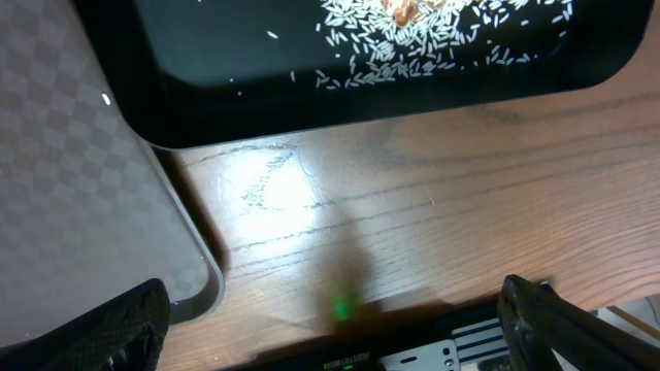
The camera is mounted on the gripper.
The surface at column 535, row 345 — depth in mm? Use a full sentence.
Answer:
Looking through the camera, the surface at column 535, row 345 is about 82mm away.
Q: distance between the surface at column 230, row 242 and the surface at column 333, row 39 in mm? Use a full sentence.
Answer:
Measured point to point, the surface at column 230, row 242 and the surface at column 333, row 39 are 166mm apart.
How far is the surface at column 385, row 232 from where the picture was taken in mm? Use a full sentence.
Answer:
In camera coordinates, the surface at column 385, row 232 has a depth of 268mm.
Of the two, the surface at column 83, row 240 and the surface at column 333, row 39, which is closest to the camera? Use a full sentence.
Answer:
In this photo, of the surface at column 83, row 240 and the surface at column 333, row 39, the one closer to the camera is the surface at column 333, row 39.
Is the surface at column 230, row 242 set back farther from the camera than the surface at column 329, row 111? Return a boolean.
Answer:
true
